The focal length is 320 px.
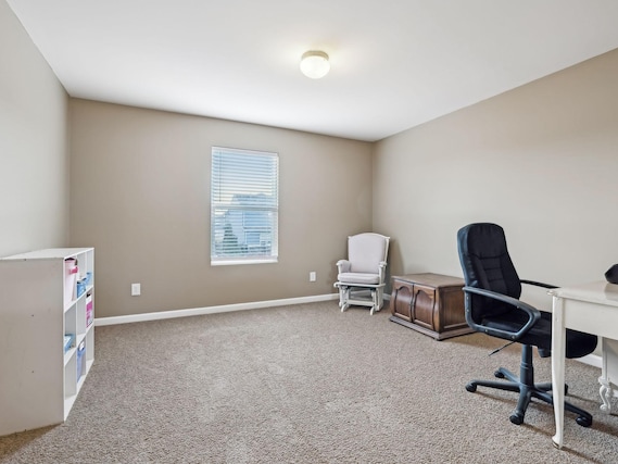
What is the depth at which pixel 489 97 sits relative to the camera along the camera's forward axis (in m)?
3.26

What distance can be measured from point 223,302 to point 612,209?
12.6 feet

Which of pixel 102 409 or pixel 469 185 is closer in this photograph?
pixel 102 409

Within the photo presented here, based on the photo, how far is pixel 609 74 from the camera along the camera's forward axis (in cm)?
240

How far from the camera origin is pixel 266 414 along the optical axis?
1858 millimetres

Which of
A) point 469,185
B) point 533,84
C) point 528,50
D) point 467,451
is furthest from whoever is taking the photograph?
point 469,185

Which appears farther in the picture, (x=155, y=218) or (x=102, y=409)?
(x=155, y=218)

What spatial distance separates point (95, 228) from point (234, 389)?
8.02ft

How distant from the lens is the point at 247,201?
4.18m

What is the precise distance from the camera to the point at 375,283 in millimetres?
3943

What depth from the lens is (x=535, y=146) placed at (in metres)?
2.88

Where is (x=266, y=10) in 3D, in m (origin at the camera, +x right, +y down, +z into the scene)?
(-0.26, -1.37, 2.00)

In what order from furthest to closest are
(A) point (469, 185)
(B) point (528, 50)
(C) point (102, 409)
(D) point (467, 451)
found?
(A) point (469, 185) > (B) point (528, 50) > (C) point (102, 409) > (D) point (467, 451)

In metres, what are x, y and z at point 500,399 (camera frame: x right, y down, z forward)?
(1.20, 1.05, 2.01)

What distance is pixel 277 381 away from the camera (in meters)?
2.25

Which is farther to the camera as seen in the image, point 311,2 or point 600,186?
point 600,186

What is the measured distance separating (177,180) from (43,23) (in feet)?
5.99

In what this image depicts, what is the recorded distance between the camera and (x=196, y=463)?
1.47m

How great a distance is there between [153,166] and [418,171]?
3218 mm

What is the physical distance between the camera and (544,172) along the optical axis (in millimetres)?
2814

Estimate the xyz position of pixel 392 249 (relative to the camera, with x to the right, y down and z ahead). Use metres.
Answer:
(1.20, 0.25, 4.62)

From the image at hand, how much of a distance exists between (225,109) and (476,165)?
282cm

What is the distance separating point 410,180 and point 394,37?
7.45 feet
